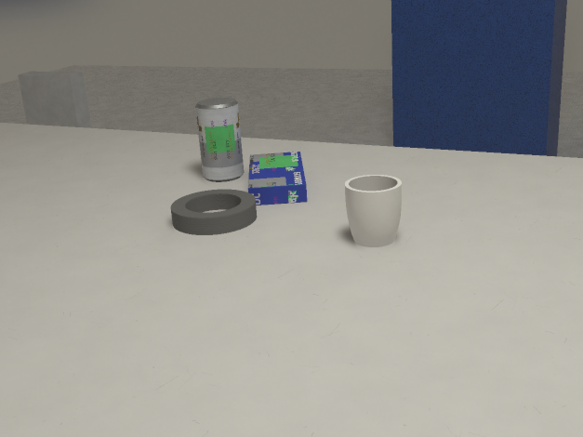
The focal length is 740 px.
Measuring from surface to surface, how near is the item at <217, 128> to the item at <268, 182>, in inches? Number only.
0.4
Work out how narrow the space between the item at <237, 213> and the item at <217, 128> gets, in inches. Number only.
4.2
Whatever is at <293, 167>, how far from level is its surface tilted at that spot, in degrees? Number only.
0
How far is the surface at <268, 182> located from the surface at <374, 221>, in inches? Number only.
9.4
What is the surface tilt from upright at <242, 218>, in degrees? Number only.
0
